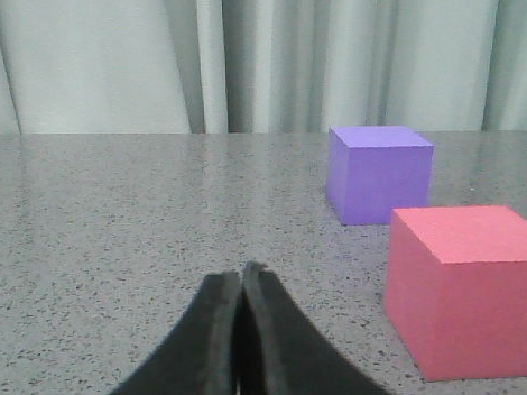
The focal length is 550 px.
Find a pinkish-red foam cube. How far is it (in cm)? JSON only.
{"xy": [480, 283], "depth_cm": 23.1}
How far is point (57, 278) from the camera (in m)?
0.329
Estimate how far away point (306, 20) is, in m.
0.657
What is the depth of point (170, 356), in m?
0.082
